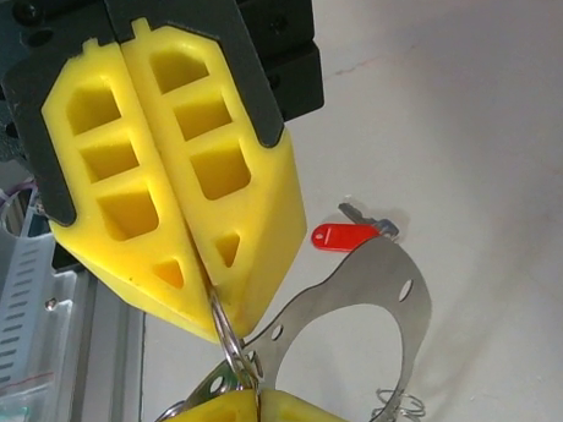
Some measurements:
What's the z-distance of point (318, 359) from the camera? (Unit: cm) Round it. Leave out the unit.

29

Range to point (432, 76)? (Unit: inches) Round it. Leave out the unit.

17

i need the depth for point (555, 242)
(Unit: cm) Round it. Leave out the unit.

31

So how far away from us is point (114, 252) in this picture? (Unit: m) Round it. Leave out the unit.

0.09

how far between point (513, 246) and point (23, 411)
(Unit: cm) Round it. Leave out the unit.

34

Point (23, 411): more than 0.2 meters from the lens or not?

yes

